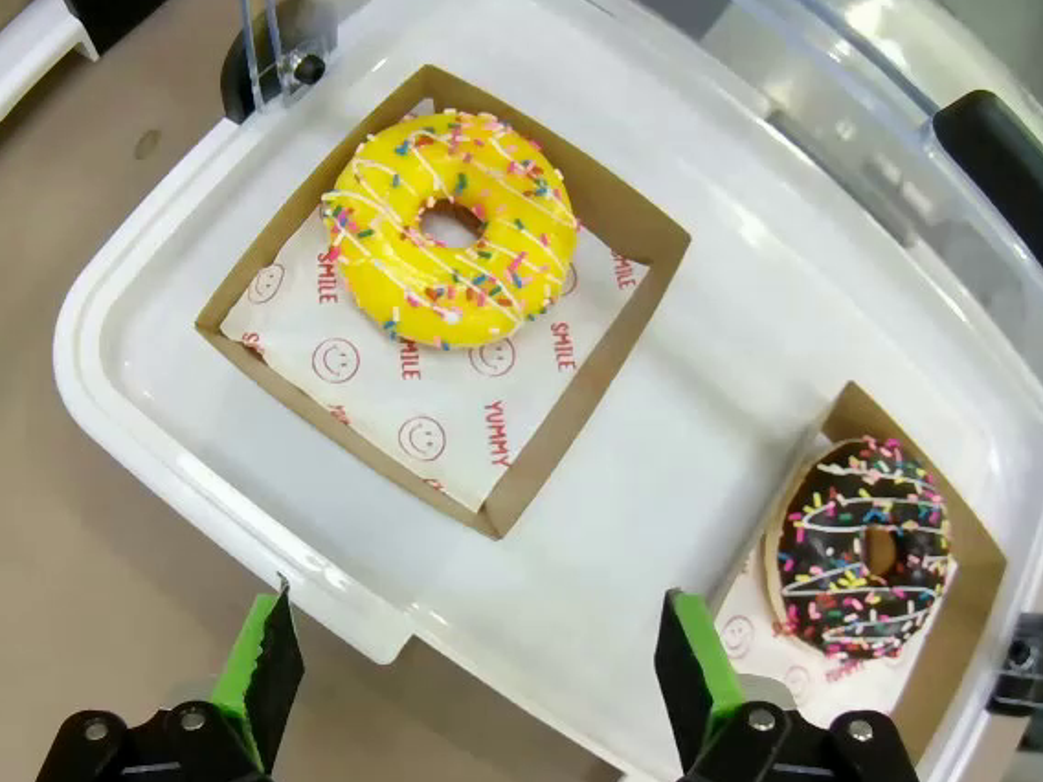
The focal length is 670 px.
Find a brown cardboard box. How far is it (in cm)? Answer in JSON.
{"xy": [606, 206], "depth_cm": 25.5}
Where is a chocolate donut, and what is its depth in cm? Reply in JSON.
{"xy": [856, 555], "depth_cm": 22.6}
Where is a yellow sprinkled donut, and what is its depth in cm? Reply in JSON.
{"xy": [436, 294], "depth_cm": 22.5}
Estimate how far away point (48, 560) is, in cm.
22.9
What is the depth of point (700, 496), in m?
0.26
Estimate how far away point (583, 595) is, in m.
0.25
